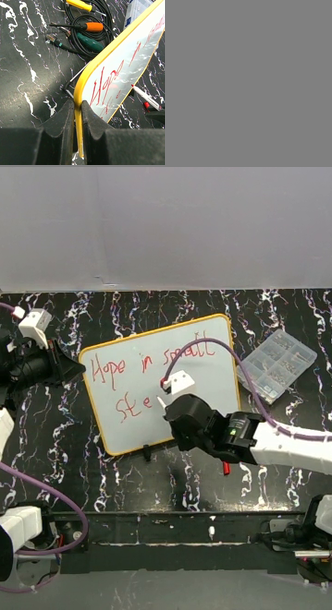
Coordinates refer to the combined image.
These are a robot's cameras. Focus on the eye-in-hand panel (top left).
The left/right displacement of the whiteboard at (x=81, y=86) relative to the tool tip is 0.004 m to the right.
